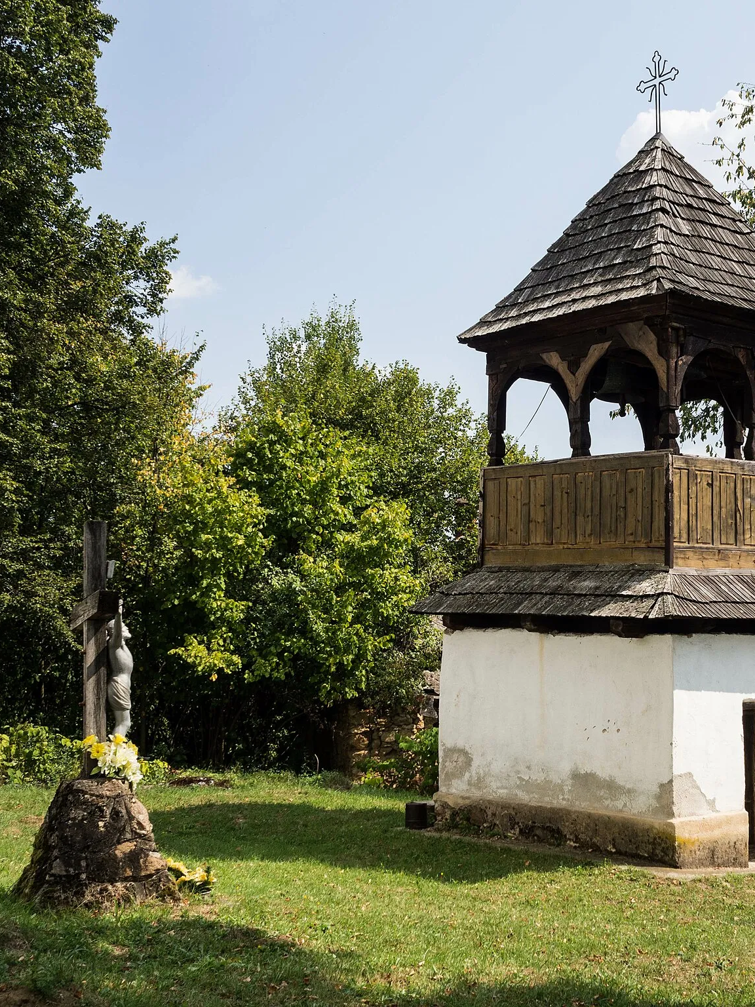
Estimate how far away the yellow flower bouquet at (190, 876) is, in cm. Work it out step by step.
Edges: (168, 870), (216, 878)
Real span ≈ 33.6 cm
Span in pixels = √((216 − 168)² + (878 − 870)²) = 49 px
Focal length ≈ 1130 px
Depth = focal length × real span / span in pixels = 1130 × 33.6 / 49 = 774.9 cm
